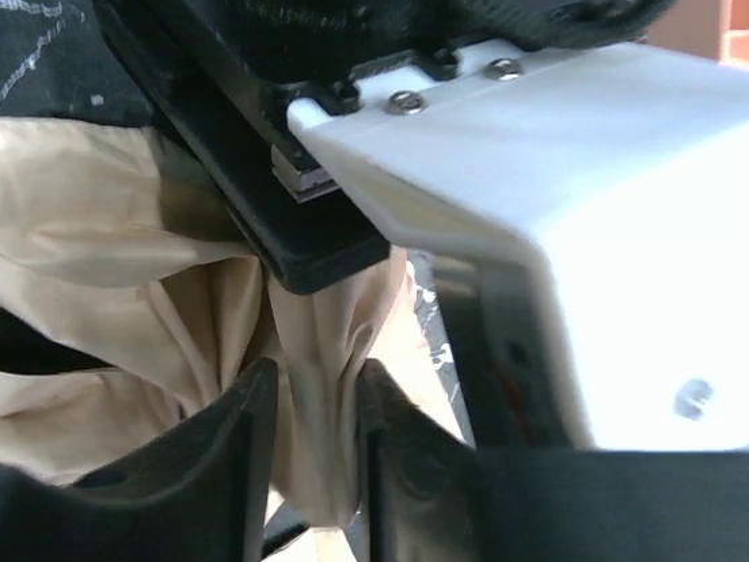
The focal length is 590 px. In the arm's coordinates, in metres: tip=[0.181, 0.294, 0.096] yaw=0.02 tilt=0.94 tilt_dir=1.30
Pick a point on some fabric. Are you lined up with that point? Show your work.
Fabric: pixel (40, 228)
Spot straight below the gripper: (314, 370)
Offset right in the picture ≈ -0.064 m
Offset up in the picture ≈ 0.036 m
Picture right, in the arm's axes = (cos(yaw), sin(yaw)) = (cos(0.02), sin(0.02)) = (1.000, 0.020)
Picture up, in the arm's axes = (-sin(yaw), cos(yaw)) = (-0.020, 1.000)
Move = offset right × picture right + offset up × picture up = -0.064 × (1.000, 0.020) + 0.036 × (-0.020, 1.000) = (-0.065, 0.035) m
Target = tip + move = (0.181, 0.294) + (-0.065, 0.035) = (0.116, 0.329) m
Length of the move = √((-0.065)² + 0.035²) = 0.074 m
Lined up (within 0.02 m)? 0.074 ≥ 0.02, so no
